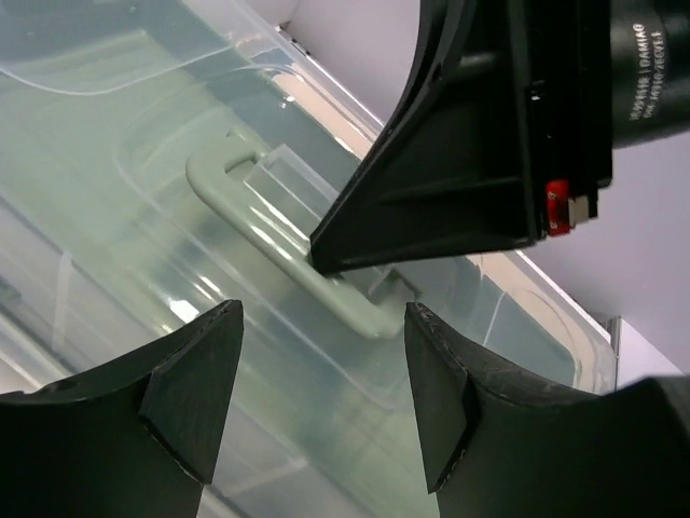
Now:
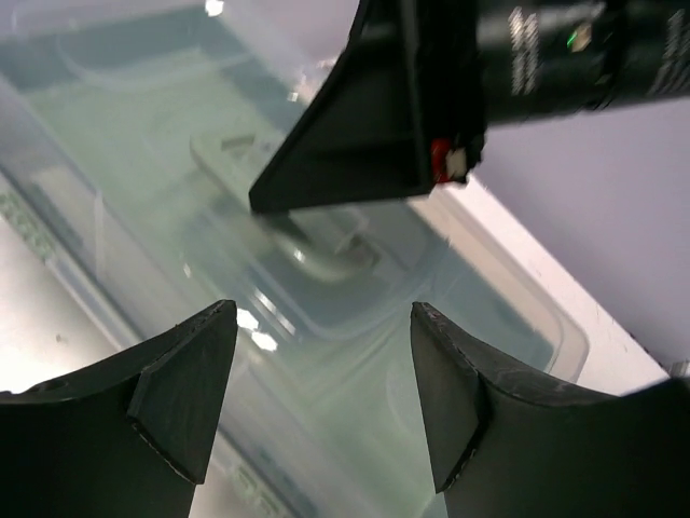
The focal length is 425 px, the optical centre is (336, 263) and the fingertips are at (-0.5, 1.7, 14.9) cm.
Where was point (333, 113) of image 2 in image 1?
[410, 154]
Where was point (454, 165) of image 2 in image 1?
[576, 212]
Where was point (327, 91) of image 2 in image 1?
[408, 130]
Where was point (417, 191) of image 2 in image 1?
[521, 243]
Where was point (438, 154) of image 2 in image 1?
[554, 200]
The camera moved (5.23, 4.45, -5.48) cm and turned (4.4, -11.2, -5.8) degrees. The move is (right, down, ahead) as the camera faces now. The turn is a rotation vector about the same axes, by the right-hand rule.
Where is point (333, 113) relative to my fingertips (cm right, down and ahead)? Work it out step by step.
Match in image 1: (410, 154)
Lens distortion: small
With the camera's turn undone = (410, 154) rotated by (-4.4, 11.2, 5.8) degrees = (507, 196)
Disparity in x = 507 - 333 = 174 px
Pixels from centre = 507 - 336 = 171 px
Depth = (focal length * move right - pixels from centre * move ahead) / disparity = (425 * 5.23 - 171 * (-5.48)) / 174 = (2222.75 - (-937.08)) / 174 = 3159.83 / 174 = 18.2 cm
Right of the camera = (x - centre x) * depth / focal length = (333 - 336) * 18.2 / 425 = -0.1 cm
Down from the camera = (y - centre y) * depth / focal length = (113 - 263) * 18.2 / 425 = -6.4 cm
From the fingertips = (right, down, depth) - fingertips = (-0.1, -6.4, 18.2) - (-0.5, 1.7, 14.9) = (0.4, -8.1, 3.3) cm
Between the fingers? no
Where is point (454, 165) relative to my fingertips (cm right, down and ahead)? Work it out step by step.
Match in image 1: (576, 212)
Lens distortion: small
With the camera's turn undone = (576, 212) rotated by (-4.4, 11.2, 5.8) degrees = (702, 272)
Disparity in x = 702 - 454 = 248 px
Pixels from centre = 702 - 336 = 366 px
Depth = (focal length * move right - pixels from centre * move ahead) / disparity = (425 * 5.23 - 366 * (-5.48)) / 248 = (2222.75 - (-2005.68)) / 248 = 4228.43 / 248 = 17.1 cm
Right of the camera = (x - centre x) * depth / focal length = (454 - 336) * 17.1 / 425 = 4.7 cm
Down from the camera = (y - centre y) * depth / focal length = (165 - 263) * 17.1 / 425 = -3.9 cm
From the fingertips = (right, down, depth) - fingertips = (4.7, -3.9, 17.1) - (-0.5, 1.7, 14.9) = (5.2, -5.6, 2.2) cm
Between the fingers? no
